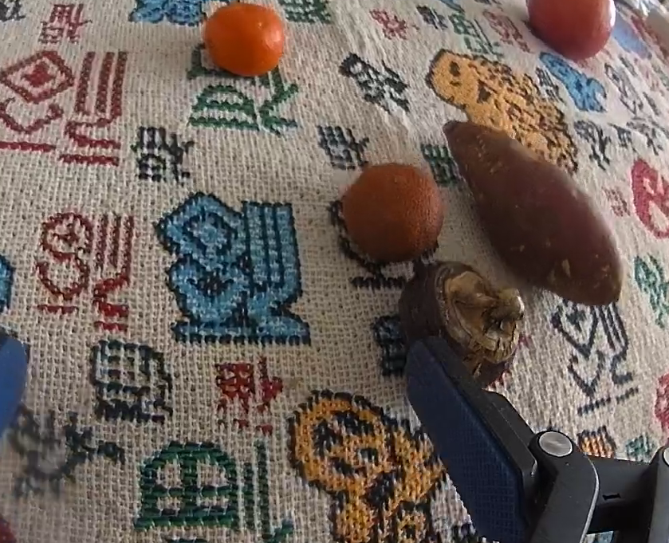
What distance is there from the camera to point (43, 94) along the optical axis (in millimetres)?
151

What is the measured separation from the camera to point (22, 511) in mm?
94

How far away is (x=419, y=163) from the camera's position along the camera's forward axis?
19.4 cm

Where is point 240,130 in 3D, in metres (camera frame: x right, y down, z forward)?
(-0.034, -0.052, 0.172)

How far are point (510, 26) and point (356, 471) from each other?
0.975 feet

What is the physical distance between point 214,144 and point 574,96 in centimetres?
24.2

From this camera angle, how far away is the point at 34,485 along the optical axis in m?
0.10

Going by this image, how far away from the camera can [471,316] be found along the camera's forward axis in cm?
13.6

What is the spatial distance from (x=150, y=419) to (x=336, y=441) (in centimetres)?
5.1

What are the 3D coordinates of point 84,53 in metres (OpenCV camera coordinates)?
(-0.099, -0.089, 0.167)

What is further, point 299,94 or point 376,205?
point 299,94

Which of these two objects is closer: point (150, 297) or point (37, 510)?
point (37, 510)

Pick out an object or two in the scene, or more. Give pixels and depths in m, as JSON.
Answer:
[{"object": "brown sweet potato", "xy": [531, 223], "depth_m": 0.165}, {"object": "dark orange round fruit", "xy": [393, 210], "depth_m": 0.148}, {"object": "red apple", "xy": [569, 10], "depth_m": 0.274}, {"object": "dark taro-like root", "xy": [462, 321], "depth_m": 0.135}]

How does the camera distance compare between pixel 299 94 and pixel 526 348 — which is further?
pixel 299 94

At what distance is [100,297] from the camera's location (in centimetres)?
12.7

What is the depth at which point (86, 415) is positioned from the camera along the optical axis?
11.2cm

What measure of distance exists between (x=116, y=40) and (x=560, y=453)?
0.685ft

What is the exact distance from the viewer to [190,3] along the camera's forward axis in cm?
20.1
